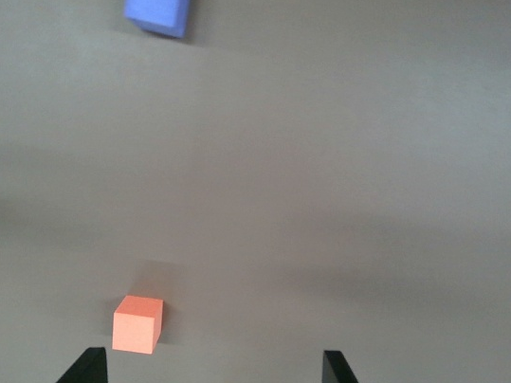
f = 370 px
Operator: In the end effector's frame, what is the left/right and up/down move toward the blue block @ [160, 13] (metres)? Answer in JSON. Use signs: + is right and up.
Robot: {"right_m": -0.082, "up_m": 0.272}
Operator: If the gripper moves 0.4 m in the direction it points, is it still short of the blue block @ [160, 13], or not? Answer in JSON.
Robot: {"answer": false}
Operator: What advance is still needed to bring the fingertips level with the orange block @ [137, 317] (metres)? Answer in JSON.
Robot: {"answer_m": 0.364}
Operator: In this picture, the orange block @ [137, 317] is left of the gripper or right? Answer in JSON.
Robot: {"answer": "left"}
